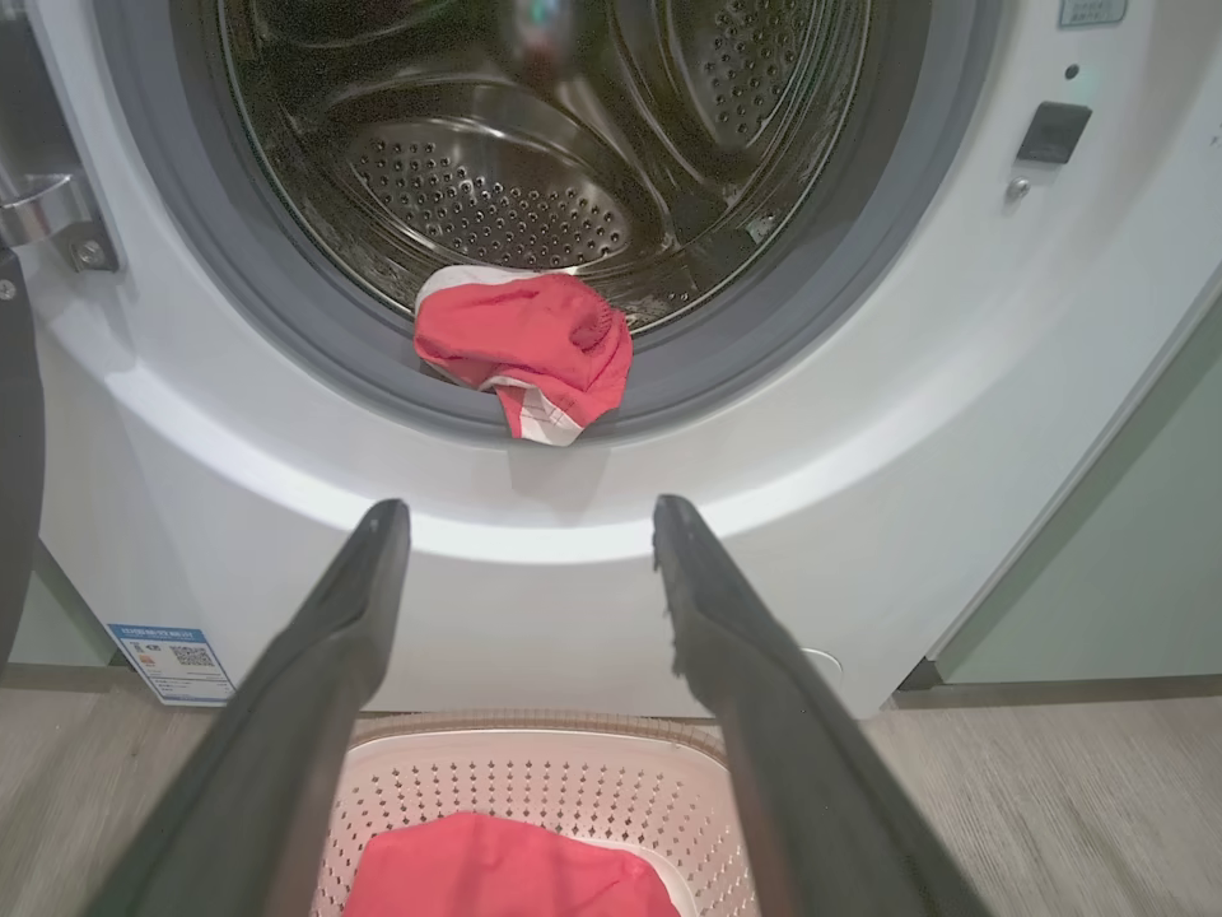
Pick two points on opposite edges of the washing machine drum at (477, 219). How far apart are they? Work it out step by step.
Real size ≈ 31.9 cm
Endpoints: (178, 219), (917, 219)
Size in pixels = 917 - 178 = 739 px
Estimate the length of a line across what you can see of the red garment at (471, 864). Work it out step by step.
Real size ≈ 20.3 cm
Endpoints: (360, 864), (647, 864)
Size in pixels = 647 - 360 = 287 px
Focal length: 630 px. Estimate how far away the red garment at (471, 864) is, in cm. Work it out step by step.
Distance from the camera = focal length · real size / size in pixels = 630 · 20.3 / 287 = 44.6 cm
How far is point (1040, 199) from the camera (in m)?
0.262
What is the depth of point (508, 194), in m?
0.626
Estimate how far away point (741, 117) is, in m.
0.568
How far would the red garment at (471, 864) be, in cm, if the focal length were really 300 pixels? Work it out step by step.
Distance from the camera = focal length · real size / size in pixels = 300 · 20.3 / 287 = 21.2 cm
